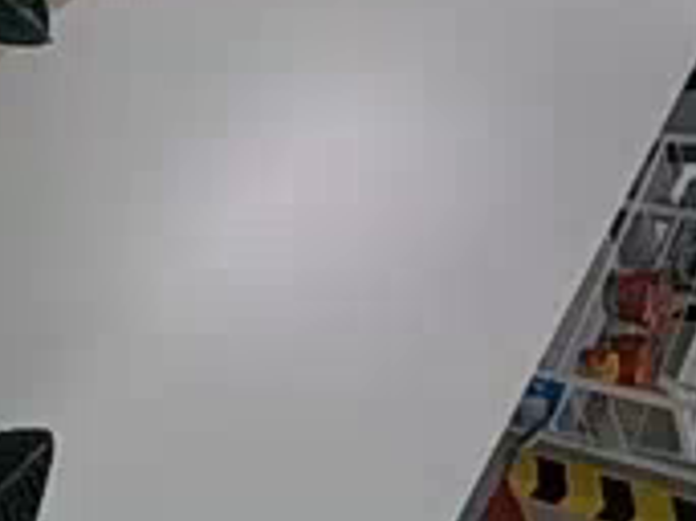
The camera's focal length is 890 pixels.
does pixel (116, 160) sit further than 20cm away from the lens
Yep
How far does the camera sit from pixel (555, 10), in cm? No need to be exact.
~60cm
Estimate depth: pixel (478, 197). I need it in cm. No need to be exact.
~55cm
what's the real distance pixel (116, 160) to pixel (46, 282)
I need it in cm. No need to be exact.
~5cm
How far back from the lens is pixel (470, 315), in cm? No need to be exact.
~56cm
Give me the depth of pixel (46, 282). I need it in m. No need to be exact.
~0.32m
